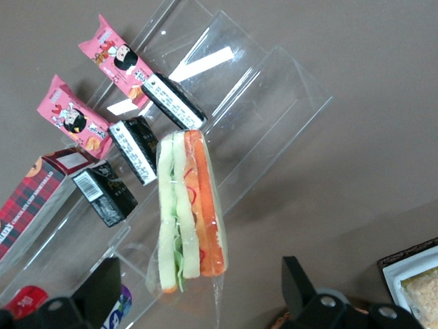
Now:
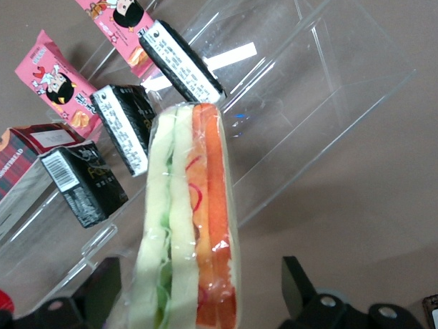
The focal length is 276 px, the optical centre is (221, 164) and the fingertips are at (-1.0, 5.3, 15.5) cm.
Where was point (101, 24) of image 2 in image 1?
[105, 69]
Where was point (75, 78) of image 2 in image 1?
[86, 112]
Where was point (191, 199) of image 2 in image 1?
[189, 197]
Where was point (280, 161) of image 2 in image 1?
[254, 162]
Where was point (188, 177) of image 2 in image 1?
[186, 182]
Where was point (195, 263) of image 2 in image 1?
[195, 235]
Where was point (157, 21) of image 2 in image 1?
[153, 74]
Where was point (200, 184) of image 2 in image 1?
[194, 186]
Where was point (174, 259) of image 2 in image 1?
[182, 234]
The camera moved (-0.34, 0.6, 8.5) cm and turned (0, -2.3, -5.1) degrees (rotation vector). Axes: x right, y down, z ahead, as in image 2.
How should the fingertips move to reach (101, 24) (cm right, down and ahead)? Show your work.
In image 1: (105, 69)
Lens distortion: small
Without the rotation = (105, 69) rotated by (0, 2.3, 5.1) degrees = (127, 61)
Parallax in y = 61 - 24 = 37 px
Pixels from centre = 61 - 164 = -103 px
Depth = (focal length * move down - pixels from centre * move ahead) / parallax = (276 * 0.6 - (-103) * 8.5) / 37 = (165.6 - (-875.5)) / 37 = 1041.1 / 37 = 28.1 cm
Right of the camera ~ -12.3 cm
Down from the camera ~ -14.4 cm
From the fingertips = (right, down, depth) - fingertips = (-12.3, -14.4, 28.1) - (-1.0, 5.3, 15.5) = (-11.3, -19.7, 12.6) cm
Is that point where the fingertips would close? no
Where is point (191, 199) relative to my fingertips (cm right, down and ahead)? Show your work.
In image 1: (189, 197)
Lens distortion: small
Without the rotation = (189, 197) rotated by (0, 2.3, 5.1) degrees = (197, 194)
Parallax in x = 197 - 191 = 6 px, too small to triangulate
Depth ~ 15.6 cm
Right of the camera = (x - centre x) * depth / focal length = (191 - 221) * 15.6 / 276 = -1.7 cm
Down from the camera = (y - centre y) * depth / focal length = (199 - 164) * 15.6 / 276 = 2.0 cm
From the fingertips = (right, down, depth) - fingertips = (-1.7, 2.0, 15.6) - (-1.0, 5.3, 15.5) = (-0.7, -3.3, 0.1) cm
Is that point where the fingertips would close? no
